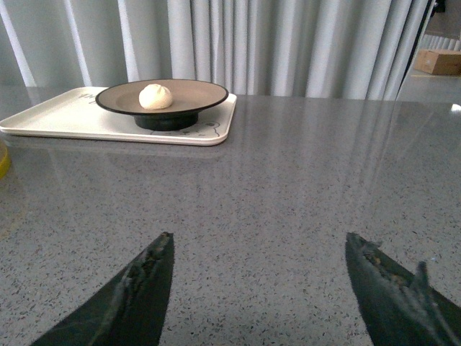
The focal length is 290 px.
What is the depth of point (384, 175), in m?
0.376
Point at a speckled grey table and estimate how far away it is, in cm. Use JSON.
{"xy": [288, 181], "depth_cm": 35.8}
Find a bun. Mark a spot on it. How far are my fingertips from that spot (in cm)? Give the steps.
Where the fingertips would meet: pixel (253, 241), depth ~ 10.0 cm
Bun: pixel (156, 96), depth ~ 49.6 cm
Forward = object depth - fingertip depth = 49.6 - 10.0 = 39.6 cm
Right of the fingertips ~ -13.7 cm
Down from the fingertips ~ -16.2 cm
Straight-line distance = sqrt(forward**2 + right**2 + down**2) = sqrt(39.6**2 + (-13.7)**2 + (-16.2)**2) = 44.9 cm
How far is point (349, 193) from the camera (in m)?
0.336
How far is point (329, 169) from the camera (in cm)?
38.8
